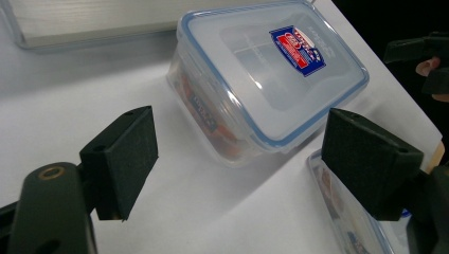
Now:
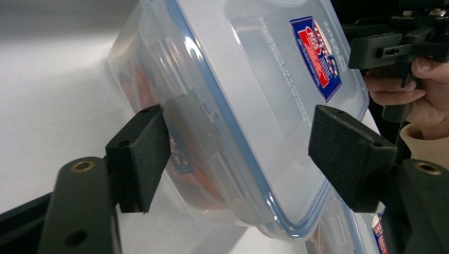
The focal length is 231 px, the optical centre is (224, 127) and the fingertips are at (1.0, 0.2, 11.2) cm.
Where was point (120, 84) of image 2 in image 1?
[174, 87]
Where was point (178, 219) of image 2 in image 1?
[216, 166]
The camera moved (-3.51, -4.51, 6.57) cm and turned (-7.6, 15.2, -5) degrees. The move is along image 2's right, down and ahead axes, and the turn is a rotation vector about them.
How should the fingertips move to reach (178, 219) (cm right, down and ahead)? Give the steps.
In image 1: (216, 166)
Lens distortion: small
Without the rotation = (216, 166) rotated by (7.6, -15.2, 5) degrees = (151, 132)
Disparity in y = 132 − 219 = -87 px
Pixels from centre = 132 − 127 = 5 px
Depth = (focal length × move down − pixels from centre × move ahead) / disparity = (231 × (-4.51) − 5 × 6.57) / (-87) = (-1041.81 − 32.85) / (-87) = -1074.66 / (-87) = 12.4 cm
Right of the camera = (x − centre x) × depth / focal length = (178 − 224) × 12.4 / 231 = -2.5 cm
Down from the camera = (y − centre y) × depth / focal length = (219 − 127) × 12.4 / 231 = 4.9 cm
From the fingertips = (right, down, depth) − fingertips = (-2.5, 4.9, 12.4) − (1.0, 0.2, 11.2) = (-3.5, 4.7, 1.2) cm
If I closed now, would that point be between the fingertips? no
